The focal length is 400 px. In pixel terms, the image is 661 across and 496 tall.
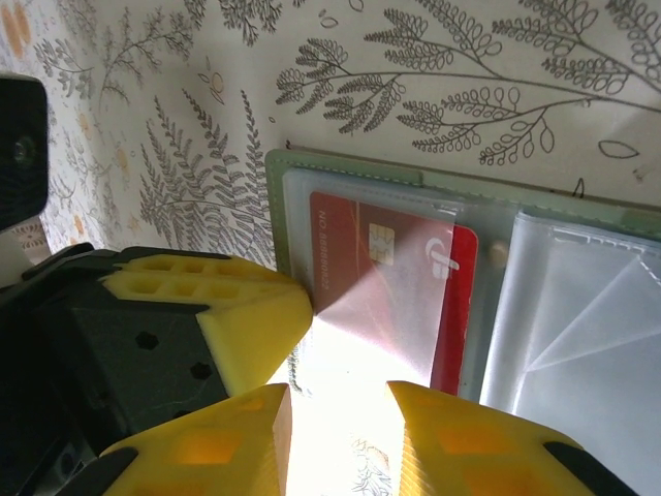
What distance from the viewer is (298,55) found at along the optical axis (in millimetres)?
121

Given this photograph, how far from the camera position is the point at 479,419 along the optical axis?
0.071m

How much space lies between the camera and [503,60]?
0.083m

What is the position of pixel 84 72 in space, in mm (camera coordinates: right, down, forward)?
(-153, -107, 245)

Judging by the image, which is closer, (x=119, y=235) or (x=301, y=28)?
(x=301, y=28)

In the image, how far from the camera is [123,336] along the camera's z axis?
0.362 ft

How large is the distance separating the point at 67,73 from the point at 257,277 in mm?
232

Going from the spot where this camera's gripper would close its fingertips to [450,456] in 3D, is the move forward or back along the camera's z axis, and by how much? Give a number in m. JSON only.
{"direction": "back", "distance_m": 0.033}

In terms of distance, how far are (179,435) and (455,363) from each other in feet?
0.233

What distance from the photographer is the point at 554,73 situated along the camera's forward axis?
0.256ft

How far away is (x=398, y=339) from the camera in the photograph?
0.119 meters

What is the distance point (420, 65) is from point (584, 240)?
0.054 m

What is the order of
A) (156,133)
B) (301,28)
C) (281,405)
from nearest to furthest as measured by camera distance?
(281,405) → (301,28) → (156,133)

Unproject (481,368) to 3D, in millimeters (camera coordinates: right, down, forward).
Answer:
(38, 31, 103)

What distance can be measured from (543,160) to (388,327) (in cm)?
6.2

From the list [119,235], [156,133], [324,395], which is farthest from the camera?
[119,235]

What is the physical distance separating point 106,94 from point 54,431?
190 millimetres

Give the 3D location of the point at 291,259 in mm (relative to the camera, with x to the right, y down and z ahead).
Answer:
(-15, 4, 141)

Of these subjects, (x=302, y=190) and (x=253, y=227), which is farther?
(x=253, y=227)

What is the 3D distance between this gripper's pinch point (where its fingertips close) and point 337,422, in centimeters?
8.7

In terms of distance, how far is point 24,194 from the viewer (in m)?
0.125

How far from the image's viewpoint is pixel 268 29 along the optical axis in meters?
0.127

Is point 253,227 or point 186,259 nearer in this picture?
point 186,259

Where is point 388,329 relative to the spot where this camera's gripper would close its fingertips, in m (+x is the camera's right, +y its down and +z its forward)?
(0.015, -0.011, 0.027)

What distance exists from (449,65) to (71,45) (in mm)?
255

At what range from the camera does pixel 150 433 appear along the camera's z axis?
0.068 meters

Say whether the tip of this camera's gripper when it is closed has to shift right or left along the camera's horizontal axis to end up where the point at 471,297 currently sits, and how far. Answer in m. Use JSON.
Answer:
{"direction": "right", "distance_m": 0.033}
